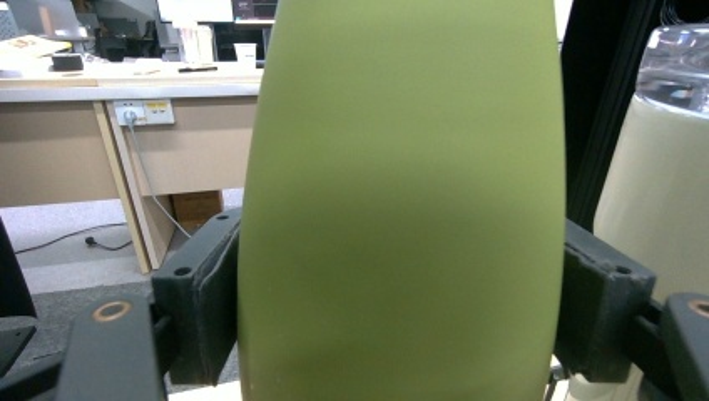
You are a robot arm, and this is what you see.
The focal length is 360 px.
Prompt: What depth does the camera see the green bottle at [402, 208] at?
Response: around 59 millimetres

Prompt: How far off is the point at [637, 162] from whoever took this picture?
Response: around 98 millimetres

Prompt: Next: the point at [176, 77] or the point at [183, 306], which is closer to the camera?
Response: the point at [183, 306]

Prompt: What is the depth value of the point at [131, 106]?
Response: around 1169 millimetres

